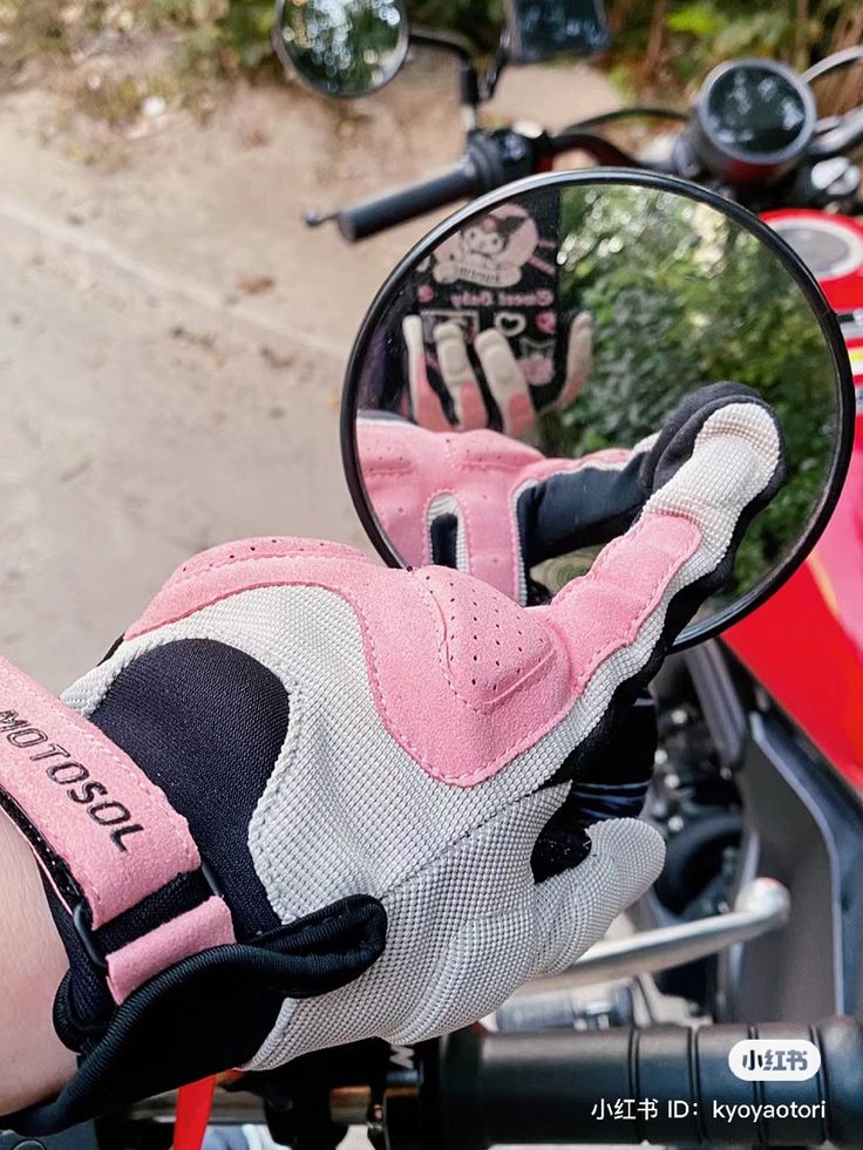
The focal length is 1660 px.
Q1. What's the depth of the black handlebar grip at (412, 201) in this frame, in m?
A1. 1.21m

